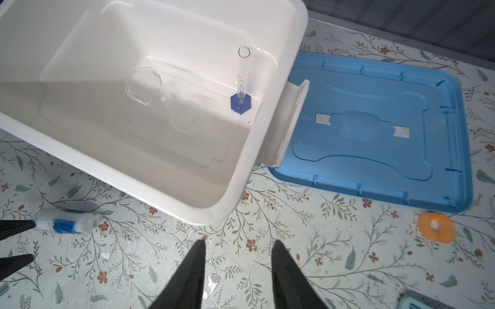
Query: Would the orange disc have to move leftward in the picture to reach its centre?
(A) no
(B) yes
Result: B
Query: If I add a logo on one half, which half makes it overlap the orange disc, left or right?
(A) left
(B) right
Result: B
